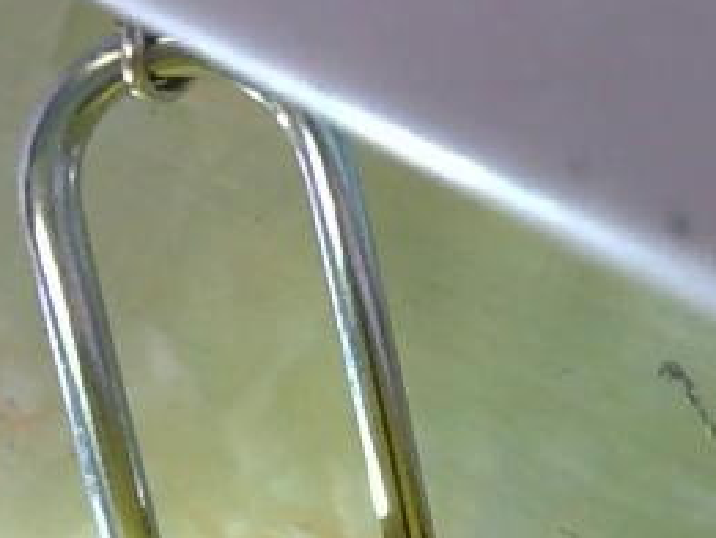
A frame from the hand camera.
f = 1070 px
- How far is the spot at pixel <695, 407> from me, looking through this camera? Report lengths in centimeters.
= 9.9
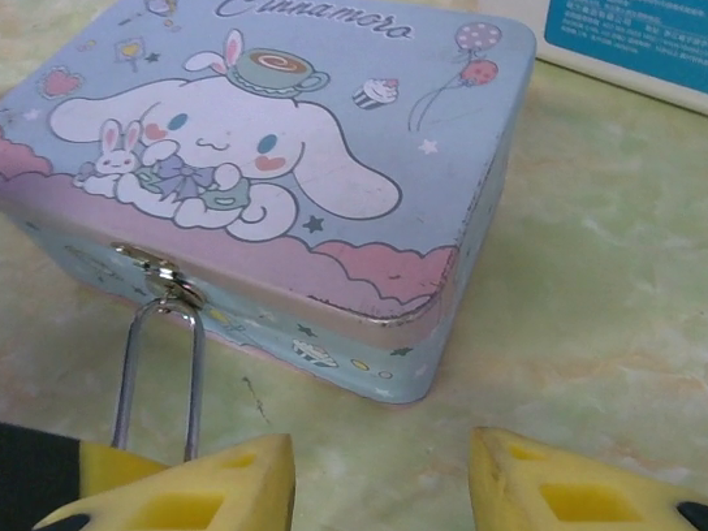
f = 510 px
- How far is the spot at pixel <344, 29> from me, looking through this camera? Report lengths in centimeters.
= 18.4
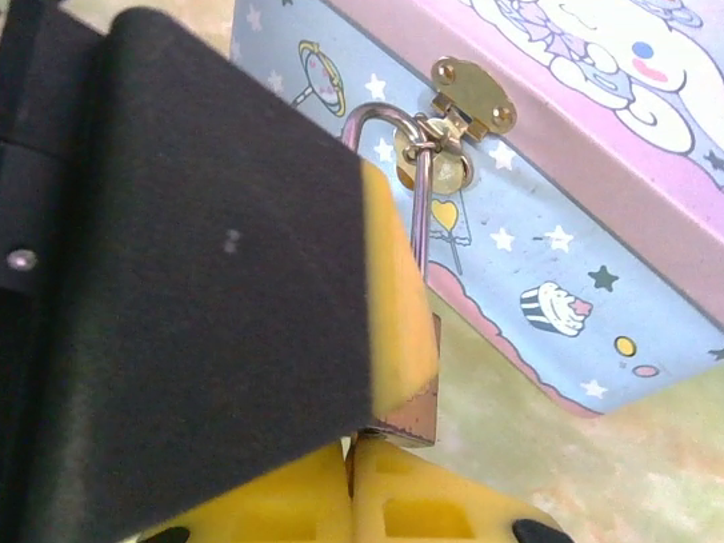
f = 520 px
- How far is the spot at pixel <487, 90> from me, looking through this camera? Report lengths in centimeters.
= 11.6
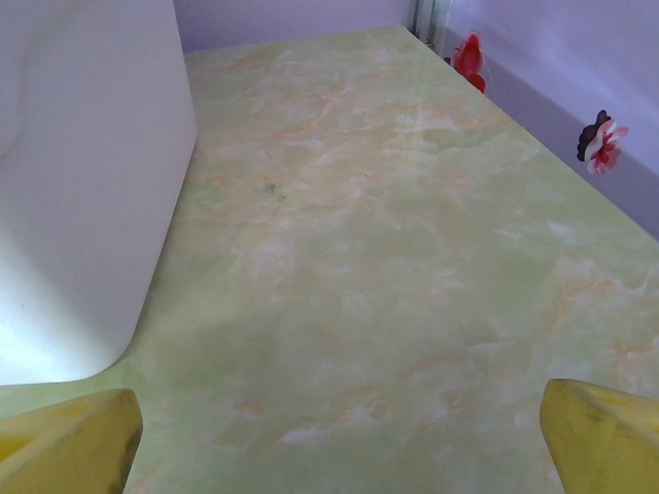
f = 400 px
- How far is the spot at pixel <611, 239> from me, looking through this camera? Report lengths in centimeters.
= 21.7
